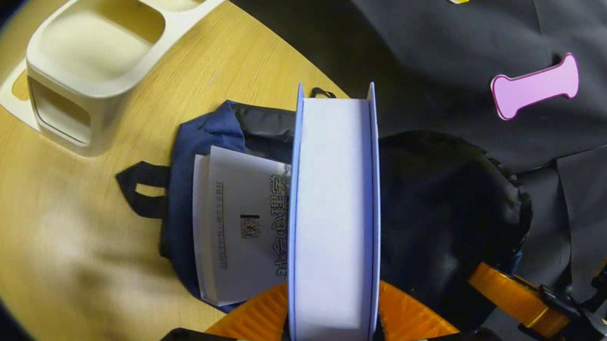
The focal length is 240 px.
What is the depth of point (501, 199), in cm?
15.1
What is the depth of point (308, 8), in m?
0.339
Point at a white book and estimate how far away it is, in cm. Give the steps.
Location: (333, 281)
Edge pixels: (290, 241), (379, 241)
Apparent size = 379 - 290 = 89 px
Real size ≈ 4.2 cm
Distance = focal length * real size / apparent size = 240 * 4.2 / 89 = 11.3 cm
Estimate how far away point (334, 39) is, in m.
0.399
